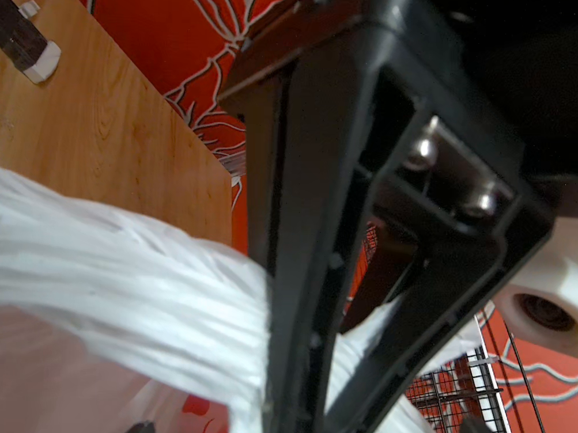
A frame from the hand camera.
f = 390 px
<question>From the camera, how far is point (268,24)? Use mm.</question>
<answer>95 mm</answer>
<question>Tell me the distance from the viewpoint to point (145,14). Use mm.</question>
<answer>590 mm</answer>
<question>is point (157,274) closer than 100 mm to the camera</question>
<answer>yes</answer>
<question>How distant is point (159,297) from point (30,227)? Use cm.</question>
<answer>3.0 cm</answer>
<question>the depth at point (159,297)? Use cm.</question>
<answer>7.5 cm</answer>
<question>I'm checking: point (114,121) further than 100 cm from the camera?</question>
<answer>no</answer>
